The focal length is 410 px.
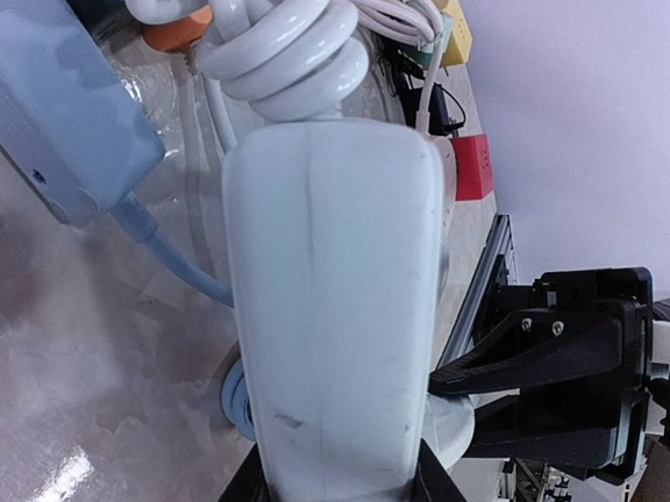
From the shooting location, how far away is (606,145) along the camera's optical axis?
570mm

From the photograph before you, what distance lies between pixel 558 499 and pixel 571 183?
13.141ft

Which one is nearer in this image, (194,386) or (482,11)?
(194,386)

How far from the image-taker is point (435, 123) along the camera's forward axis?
0.345 m

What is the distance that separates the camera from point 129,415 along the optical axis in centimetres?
14.3

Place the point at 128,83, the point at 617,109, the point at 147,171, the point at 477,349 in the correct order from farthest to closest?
the point at 617,109 → the point at 477,349 → the point at 128,83 → the point at 147,171

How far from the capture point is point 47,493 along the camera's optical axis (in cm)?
10.8

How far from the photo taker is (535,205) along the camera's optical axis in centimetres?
69.5

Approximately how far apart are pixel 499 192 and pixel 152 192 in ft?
2.228

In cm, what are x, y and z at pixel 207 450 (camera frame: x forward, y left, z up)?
(17.5, 6.1, -9.6)

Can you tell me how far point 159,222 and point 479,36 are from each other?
60.8cm

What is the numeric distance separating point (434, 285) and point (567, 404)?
0.149 m

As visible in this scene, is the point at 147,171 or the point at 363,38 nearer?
the point at 147,171

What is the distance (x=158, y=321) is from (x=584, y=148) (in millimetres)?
688

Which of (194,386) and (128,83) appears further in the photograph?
(194,386)

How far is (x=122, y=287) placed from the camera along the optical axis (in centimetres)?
14.5

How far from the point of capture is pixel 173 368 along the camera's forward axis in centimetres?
16.4

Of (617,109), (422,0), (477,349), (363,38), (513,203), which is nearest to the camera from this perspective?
(477,349)

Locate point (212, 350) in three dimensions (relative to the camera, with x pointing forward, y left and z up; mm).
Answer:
(182, 57, -46)

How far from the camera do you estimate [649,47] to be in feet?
1.467

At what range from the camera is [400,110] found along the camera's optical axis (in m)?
0.349

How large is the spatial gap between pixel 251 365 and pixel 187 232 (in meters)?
0.125

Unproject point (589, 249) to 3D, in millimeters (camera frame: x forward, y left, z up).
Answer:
(695, -493, 4)
